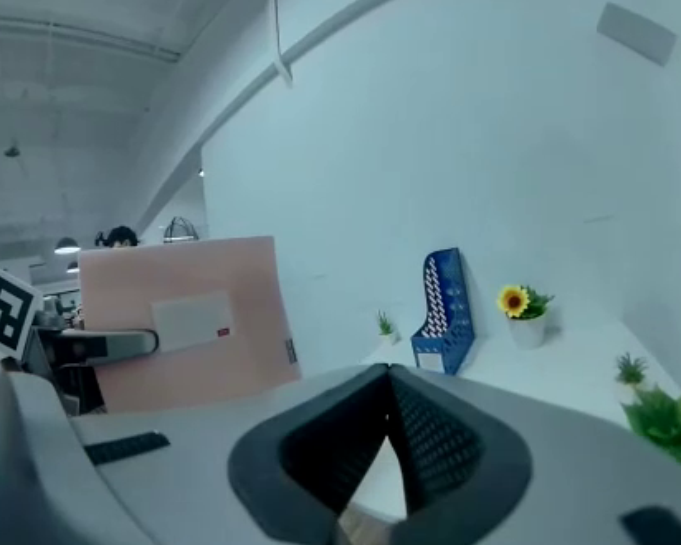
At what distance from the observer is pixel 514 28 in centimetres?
42.5

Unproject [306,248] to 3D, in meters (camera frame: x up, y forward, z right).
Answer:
(0.103, 1.090, -0.148)

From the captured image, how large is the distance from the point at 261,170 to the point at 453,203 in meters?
0.965

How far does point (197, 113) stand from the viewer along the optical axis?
1.543 metres

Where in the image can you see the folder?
(180, 314)

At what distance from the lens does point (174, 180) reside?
6.860 ft

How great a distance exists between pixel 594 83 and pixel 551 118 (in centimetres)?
17.6

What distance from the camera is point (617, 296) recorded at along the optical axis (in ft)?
1.377

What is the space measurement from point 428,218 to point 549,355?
52.2 centimetres

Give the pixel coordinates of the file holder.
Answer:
(445, 309)

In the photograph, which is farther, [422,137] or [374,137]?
[374,137]

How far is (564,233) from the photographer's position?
494 mm

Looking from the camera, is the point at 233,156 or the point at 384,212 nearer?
the point at 384,212

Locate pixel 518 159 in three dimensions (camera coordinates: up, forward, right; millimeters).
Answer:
(311, 534, 483)

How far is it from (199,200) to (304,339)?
2.215 meters

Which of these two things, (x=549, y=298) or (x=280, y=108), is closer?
(x=549, y=298)

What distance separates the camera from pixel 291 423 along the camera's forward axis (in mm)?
71

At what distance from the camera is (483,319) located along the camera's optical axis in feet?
2.219

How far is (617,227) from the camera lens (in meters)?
0.398
